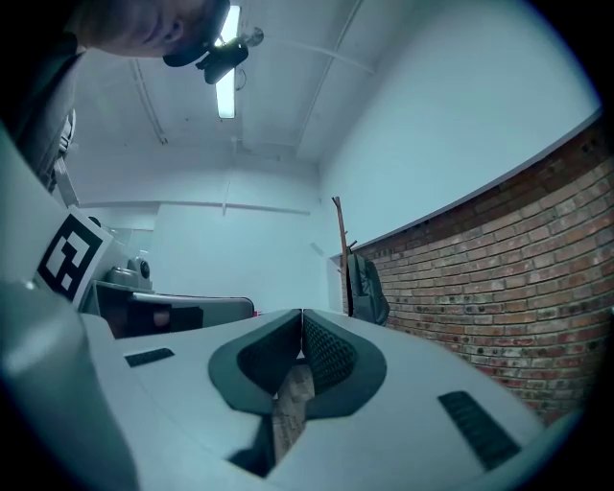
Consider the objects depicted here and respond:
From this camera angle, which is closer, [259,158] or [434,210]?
[434,210]

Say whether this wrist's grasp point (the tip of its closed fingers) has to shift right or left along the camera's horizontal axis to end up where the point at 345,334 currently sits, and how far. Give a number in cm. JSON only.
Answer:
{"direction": "right", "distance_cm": 2.8}

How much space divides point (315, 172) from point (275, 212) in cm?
104.9

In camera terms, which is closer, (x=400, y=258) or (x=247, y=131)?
(x=400, y=258)

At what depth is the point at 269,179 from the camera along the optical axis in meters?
2.112

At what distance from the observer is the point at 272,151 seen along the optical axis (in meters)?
2.215

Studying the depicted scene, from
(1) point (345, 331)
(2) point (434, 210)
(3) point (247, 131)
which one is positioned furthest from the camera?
(3) point (247, 131)

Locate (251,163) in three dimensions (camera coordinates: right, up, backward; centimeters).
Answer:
(-86.4, 121.5, -210.3)

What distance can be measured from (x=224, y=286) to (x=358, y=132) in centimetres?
232.7

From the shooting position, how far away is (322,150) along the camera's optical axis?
212.5cm

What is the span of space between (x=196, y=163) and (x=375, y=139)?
2500mm

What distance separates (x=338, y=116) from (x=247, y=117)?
1.241 m

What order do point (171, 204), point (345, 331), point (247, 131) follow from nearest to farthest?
1. point (345, 331)
2. point (171, 204)
3. point (247, 131)

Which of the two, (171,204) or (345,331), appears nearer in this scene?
(345,331)

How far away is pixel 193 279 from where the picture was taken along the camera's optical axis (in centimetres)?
148.4

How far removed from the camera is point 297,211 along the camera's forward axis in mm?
2114

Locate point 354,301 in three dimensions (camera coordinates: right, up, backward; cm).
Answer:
(25.4, -32.6, -71.3)

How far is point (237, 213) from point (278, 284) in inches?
43.04

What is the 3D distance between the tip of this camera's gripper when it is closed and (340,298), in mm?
1897

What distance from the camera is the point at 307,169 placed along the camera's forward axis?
2.369 m

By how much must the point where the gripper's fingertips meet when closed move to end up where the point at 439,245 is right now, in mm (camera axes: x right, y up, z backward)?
(858, 12, -632)

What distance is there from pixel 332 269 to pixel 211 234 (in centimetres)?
164.7

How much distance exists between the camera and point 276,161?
224.0 centimetres

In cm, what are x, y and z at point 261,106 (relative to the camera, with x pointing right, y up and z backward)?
(-58.7, 174.7, -148.4)

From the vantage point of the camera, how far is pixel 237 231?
1.803m

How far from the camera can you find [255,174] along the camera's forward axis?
207.5 centimetres

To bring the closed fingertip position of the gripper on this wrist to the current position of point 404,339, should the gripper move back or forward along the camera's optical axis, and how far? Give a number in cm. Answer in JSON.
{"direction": "back", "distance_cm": 5.1}
